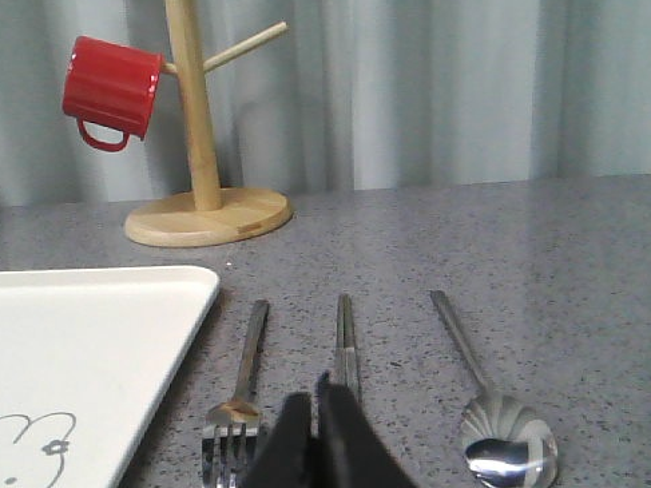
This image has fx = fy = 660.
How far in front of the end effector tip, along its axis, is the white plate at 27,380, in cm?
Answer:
~20.5 centimeters
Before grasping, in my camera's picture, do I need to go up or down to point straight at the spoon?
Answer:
down
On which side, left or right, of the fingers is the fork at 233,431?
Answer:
left
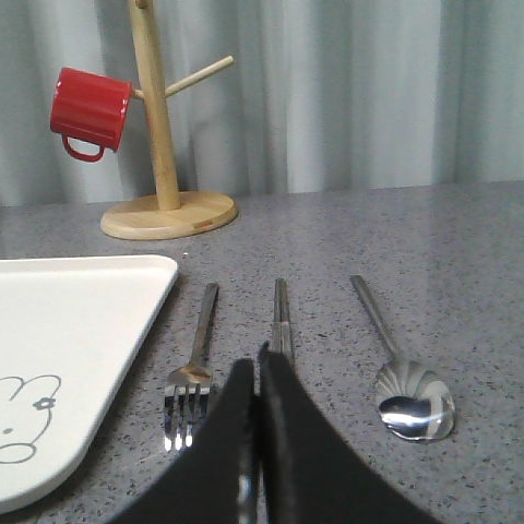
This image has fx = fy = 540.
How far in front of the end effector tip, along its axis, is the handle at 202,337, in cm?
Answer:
~20.4 centimeters
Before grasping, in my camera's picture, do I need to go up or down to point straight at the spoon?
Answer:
down
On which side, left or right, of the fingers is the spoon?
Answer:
right
